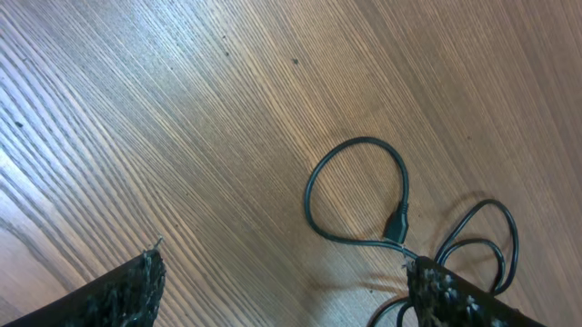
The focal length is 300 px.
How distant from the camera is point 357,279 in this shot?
32.1 cm

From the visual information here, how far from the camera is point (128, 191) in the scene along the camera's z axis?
0.25 meters

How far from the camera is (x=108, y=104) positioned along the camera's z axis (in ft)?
0.78

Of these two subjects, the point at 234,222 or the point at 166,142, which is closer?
the point at 166,142

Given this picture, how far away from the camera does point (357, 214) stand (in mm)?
308

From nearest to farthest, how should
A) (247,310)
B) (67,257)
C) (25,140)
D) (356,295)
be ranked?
(25,140), (67,257), (247,310), (356,295)

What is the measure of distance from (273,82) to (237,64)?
1.36 inches

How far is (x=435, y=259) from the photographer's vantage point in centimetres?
34.1

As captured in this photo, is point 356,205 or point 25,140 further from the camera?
point 356,205

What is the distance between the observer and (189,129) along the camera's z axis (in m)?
0.26

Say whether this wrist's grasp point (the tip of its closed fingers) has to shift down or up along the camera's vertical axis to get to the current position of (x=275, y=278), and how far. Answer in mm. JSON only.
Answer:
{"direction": "down", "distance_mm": 81}

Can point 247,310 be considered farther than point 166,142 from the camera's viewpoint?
Yes

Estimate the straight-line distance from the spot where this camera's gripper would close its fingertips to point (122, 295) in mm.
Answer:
47

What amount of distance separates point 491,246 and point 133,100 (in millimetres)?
422

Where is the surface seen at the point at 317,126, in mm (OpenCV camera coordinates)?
(25, -36, 284)

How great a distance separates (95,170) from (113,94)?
0.212ft

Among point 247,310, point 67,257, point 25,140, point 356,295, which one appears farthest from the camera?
point 356,295

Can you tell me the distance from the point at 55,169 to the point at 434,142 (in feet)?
1.17

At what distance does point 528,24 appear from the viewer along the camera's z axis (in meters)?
0.32

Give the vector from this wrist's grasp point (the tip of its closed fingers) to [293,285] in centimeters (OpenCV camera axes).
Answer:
(0.3, 9.1, 20.8)

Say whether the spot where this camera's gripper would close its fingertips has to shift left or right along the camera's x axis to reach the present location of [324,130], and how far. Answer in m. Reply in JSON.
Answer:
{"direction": "right", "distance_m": 0.032}

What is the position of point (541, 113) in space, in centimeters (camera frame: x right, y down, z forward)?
(29.8, -6.0, 34.7)

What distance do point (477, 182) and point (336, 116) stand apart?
7.60 inches

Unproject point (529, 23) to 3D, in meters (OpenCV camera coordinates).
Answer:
(0.264, -0.157, 0.324)

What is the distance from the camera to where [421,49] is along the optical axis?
0.30m

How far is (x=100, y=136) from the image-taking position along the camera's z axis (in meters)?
0.24

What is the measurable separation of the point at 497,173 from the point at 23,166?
0.47 meters
